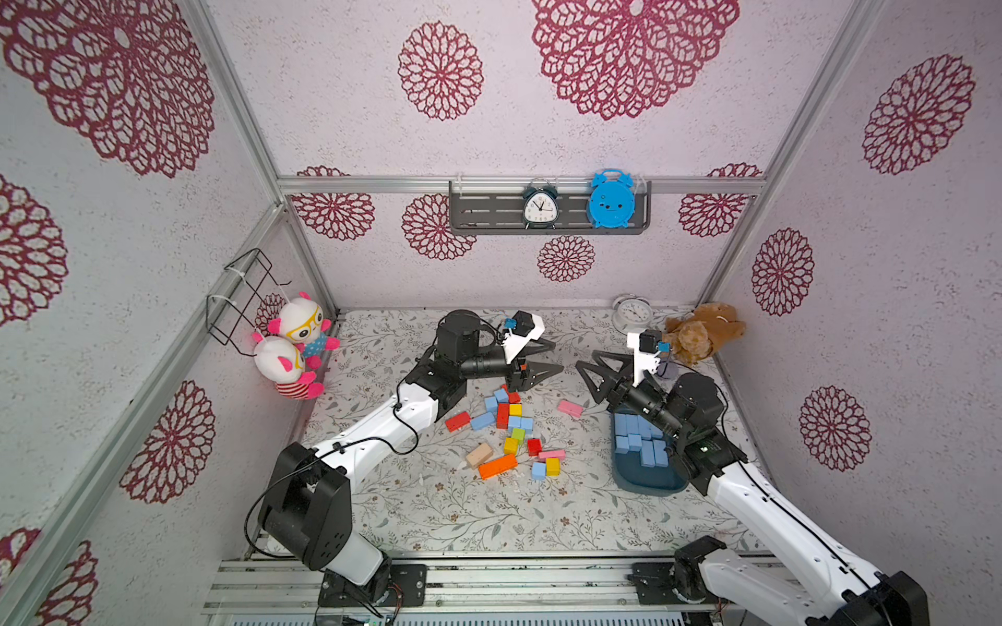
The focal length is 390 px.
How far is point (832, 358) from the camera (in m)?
0.798
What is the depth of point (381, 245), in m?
1.099
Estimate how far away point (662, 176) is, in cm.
94.7
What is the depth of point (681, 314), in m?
1.233
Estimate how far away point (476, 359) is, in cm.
65.8
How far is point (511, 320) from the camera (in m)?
0.614
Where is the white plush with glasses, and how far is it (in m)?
(301, 320), 0.953 m
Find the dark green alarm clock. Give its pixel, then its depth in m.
(540, 208), 0.920 m
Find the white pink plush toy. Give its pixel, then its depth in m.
(281, 361), 0.841 m
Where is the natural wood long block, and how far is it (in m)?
(479, 455), 0.906 m
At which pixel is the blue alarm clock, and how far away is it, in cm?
(611, 204), 91.7 cm
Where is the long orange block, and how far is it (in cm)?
(494, 468), 90.7 cm
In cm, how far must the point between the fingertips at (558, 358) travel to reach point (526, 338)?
11.3
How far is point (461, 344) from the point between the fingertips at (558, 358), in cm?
20.1
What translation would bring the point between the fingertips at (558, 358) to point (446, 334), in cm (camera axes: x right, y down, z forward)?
-19.0, -3.9, -12.1
